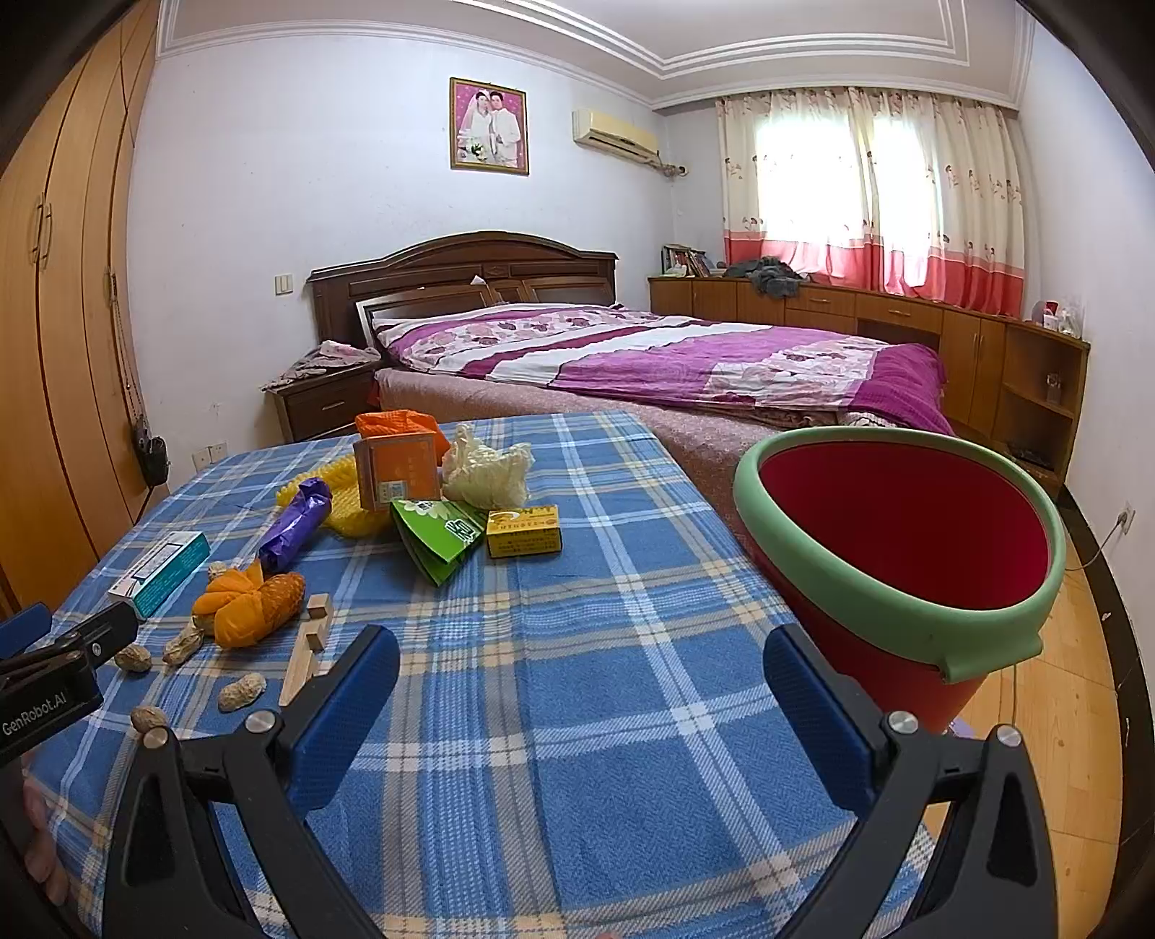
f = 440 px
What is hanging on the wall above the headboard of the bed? A framed wedding photo
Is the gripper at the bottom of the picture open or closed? Open
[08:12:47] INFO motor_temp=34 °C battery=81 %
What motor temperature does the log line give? The log line gives a motor temperature of 34 °C.
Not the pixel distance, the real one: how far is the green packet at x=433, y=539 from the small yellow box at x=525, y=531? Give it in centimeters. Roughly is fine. I'd say 5 centimeters.
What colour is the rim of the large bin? Light green
